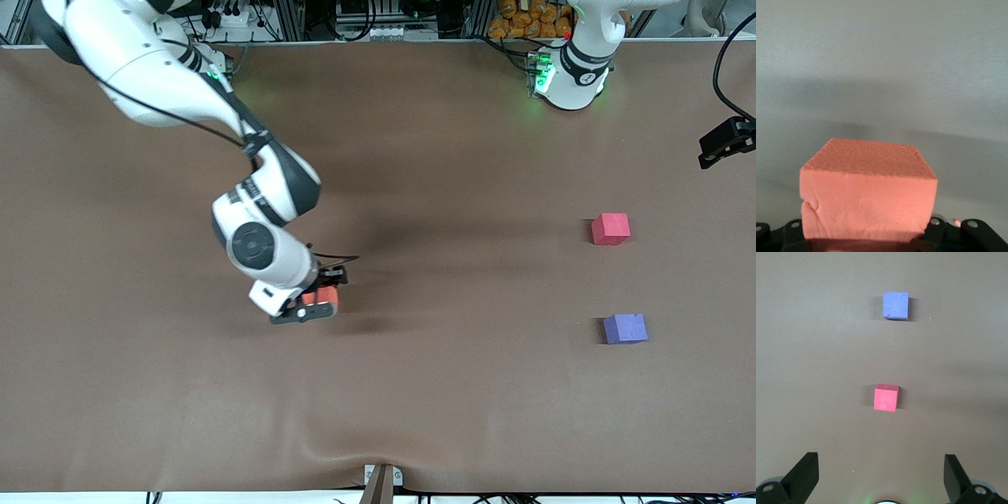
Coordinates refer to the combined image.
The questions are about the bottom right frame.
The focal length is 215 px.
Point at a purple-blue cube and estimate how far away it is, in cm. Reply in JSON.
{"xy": [896, 305], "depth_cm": 52.0}
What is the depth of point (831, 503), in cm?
73.0
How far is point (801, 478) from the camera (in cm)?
12.2
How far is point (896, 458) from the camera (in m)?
0.673
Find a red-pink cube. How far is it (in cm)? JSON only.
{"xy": [885, 397], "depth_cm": 57.2}
